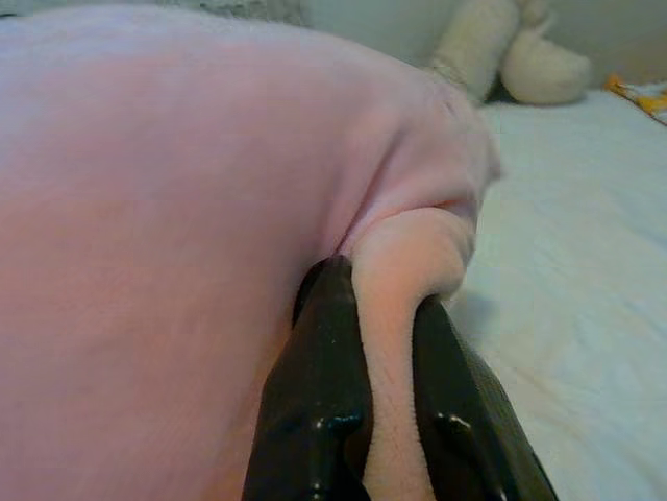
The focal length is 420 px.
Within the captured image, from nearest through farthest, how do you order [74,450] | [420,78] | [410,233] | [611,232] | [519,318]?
[74,450], [410,233], [420,78], [519,318], [611,232]

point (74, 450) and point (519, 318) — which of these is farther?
point (519, 318)

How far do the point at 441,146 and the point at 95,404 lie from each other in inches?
3.99

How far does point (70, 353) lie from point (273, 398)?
0.110 ft

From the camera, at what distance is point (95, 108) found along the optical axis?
81mm

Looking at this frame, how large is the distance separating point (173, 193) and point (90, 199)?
0.014 metres

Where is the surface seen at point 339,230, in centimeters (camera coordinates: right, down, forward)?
(0.2, -0.4, 9.8)

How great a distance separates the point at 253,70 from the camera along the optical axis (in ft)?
0.314

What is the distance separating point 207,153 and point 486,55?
1.112 meters

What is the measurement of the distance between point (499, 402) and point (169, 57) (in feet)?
0.304

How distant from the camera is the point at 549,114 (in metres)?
0.959

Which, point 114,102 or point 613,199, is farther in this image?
point 613,199

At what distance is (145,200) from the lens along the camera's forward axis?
0.076 m

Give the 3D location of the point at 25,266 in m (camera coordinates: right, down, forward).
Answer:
(-0.049, 0.003, 0.068)

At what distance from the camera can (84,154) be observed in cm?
7.6

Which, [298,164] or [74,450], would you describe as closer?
[74,450]

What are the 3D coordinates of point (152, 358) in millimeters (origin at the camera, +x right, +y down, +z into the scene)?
(-29, 18, 69)

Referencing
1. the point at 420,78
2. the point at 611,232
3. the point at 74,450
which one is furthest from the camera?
the point at 611,232

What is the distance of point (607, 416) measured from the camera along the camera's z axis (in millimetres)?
302

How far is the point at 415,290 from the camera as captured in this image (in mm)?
74

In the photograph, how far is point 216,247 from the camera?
78mm

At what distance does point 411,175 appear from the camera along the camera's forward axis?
108 millimetres

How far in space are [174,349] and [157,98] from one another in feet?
0.164
